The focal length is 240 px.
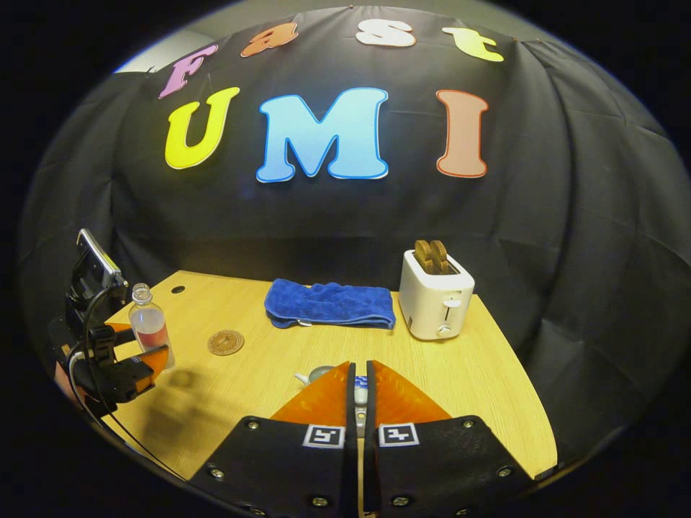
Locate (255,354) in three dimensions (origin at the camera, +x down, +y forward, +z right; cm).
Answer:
(22.7, 42.6, -19.5)

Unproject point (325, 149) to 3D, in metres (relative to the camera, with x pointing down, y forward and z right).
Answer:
(-0.326, 0.542, -0.056)

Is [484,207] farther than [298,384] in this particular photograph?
Yes

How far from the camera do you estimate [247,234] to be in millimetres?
670

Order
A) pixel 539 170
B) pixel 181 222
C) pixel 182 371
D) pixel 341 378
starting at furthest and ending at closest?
pixel 181 222, pixel 539 170, pixel 182 371, pixel 341 378

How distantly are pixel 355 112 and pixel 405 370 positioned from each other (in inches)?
27.27

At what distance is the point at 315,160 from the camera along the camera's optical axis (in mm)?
558

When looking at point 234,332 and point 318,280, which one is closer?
point 234,332

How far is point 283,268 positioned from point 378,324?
0.359 metres

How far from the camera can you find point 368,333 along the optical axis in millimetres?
507

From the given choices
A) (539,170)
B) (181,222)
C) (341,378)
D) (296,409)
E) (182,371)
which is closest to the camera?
(296,409)

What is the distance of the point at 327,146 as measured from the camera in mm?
539

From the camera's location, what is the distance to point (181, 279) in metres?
0.744

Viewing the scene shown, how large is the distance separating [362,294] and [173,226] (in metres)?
0.735

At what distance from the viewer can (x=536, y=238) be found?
484 mm

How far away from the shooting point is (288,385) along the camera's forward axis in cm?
34.9

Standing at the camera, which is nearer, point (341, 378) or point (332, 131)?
point (341, 378)

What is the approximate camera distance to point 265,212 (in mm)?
635

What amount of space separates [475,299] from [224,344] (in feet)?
2.309

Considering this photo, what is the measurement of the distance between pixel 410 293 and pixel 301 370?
305 mm

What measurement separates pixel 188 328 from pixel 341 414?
1.936 ft

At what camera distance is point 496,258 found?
1.945ft

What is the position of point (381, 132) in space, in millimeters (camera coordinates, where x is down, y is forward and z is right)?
(-374, 508, 86)
